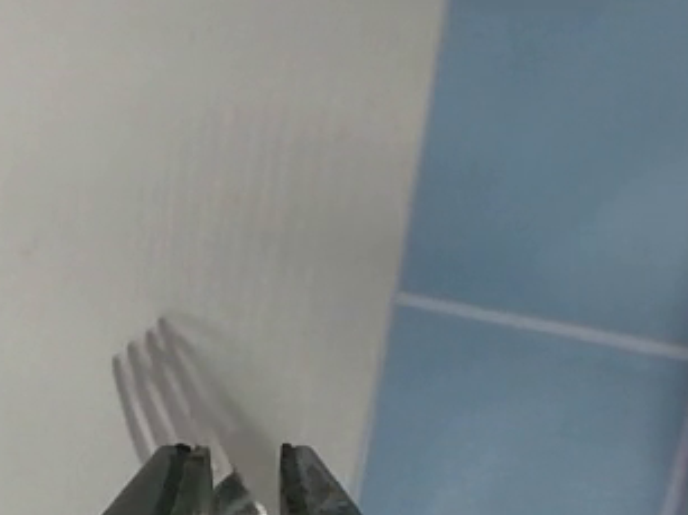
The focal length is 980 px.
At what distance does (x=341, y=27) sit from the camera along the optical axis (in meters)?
0.239

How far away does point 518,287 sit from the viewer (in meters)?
0.233

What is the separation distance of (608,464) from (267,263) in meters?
0.095

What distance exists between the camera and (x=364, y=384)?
0.245 m

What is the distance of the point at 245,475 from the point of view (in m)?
0.254

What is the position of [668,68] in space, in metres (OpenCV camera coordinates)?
(0.069, -0.040, 0.222)

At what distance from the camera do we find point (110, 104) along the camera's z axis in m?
0.254

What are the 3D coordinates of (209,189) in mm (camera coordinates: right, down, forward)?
(-35, -17, 250)

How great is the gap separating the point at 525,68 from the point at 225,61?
7.2 cm

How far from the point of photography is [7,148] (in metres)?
0.261

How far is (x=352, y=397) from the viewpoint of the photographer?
24.6 cm

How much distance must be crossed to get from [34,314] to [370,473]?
10.2cm

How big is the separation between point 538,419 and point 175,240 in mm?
102

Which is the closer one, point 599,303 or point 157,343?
point 599,303

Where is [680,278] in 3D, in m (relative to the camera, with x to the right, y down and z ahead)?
(0.074, 0.005, 0.225)

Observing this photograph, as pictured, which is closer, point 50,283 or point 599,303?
point 599,303

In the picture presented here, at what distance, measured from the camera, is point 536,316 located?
0.233 metres

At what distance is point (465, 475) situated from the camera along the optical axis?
0.785 ft

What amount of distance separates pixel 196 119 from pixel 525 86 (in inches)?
3.18

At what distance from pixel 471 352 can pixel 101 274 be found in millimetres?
100

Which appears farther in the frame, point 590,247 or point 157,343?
point 157,343
